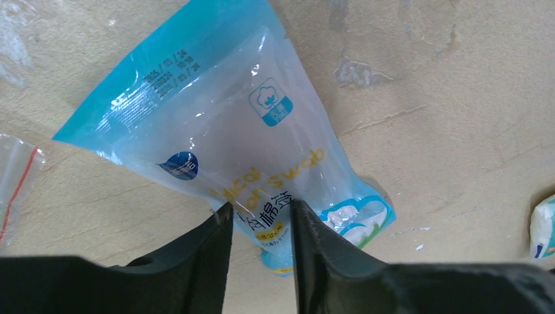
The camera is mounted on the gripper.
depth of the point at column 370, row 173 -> 16 cm
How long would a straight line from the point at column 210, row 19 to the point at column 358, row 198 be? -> 11 cm
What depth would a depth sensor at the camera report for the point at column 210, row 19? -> 10 cm
